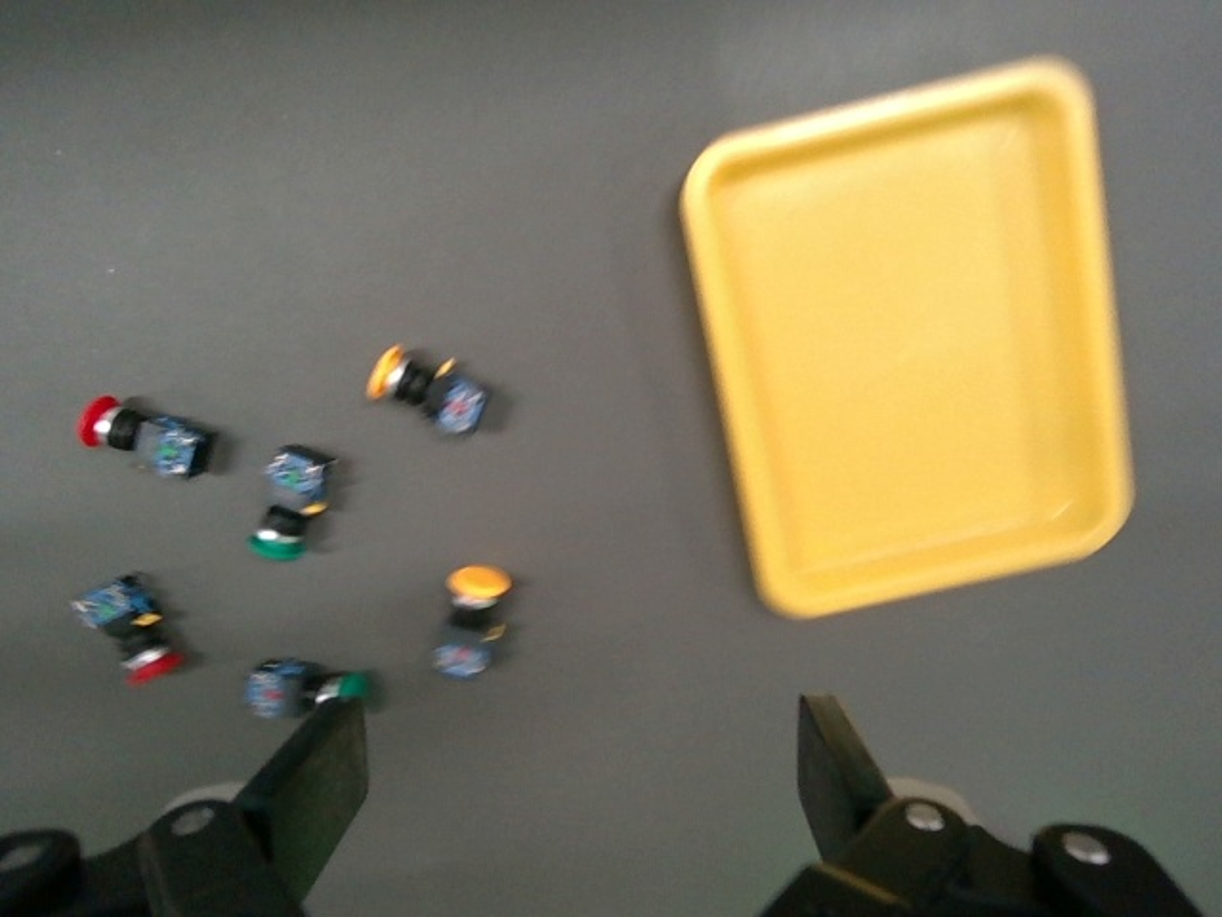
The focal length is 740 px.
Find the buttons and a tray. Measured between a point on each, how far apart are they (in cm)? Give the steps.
Buttons: pixel (472, 616), depth ~ 54.1 cm
Tray: pixel (1070, 287), depth ~ 50.2 cm
Offset across the image ~ 47.7 cm
Depth offset = 54.1 - 50.2 = 3.9 cm
Distance = sqrt(offset across the image**2 + depth offset**2) = sqrt(47.7**2 + 3.9**2) = 47.9 cm
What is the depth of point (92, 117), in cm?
49.5
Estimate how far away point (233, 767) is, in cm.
60.0
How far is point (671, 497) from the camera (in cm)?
54.9
